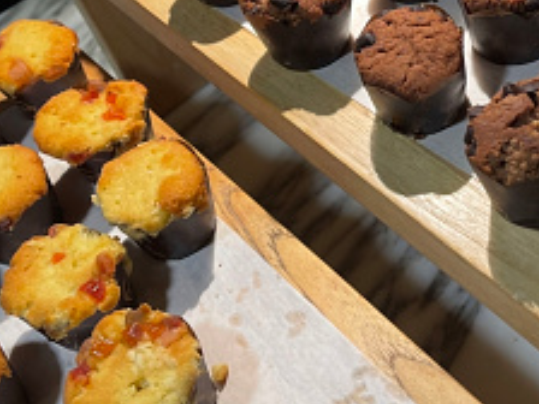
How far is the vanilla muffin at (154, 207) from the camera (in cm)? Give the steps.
Edges: (93, 199), (212, 199)
Actual span ~ 6.4 cm
Apparent span = 212 - 93 = 119 px
Focal length ~ 780 px
Distance from the camera = focal length * actual span / apparent span = 780 * 6.4 / 119 = 41.9 cm
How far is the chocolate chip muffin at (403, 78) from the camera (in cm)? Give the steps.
Edges: (413, 5), (413, 136)
Actual span ~ 6.7 cm
Apparent span = 136 - 5 = 131 px
Distance from the camera = focal length * actual span / apparent span = 780 * 6.7 / 131 = 39.9 cm
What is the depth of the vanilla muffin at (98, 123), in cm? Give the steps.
Edges: (32, 128), (150, 128)
Actual span ~ 7.0 cm
Apparent span = 150 - 32 = 118 px
Distance from the camera = focal length * actual span / apparent span = 780 * 7.0 / 118 = 46.3 cm
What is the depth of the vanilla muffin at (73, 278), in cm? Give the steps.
Edges: (0, 295), (131, 294)
Actual span ~ 6.7 cm
Apparent span = sqrt((131 - 0)**2 + (295 - 294)**2) = 131 px
Distance from the camera = focal length * actual span / apparent span = 780 * 6.7 / 131 = 39.9 cm
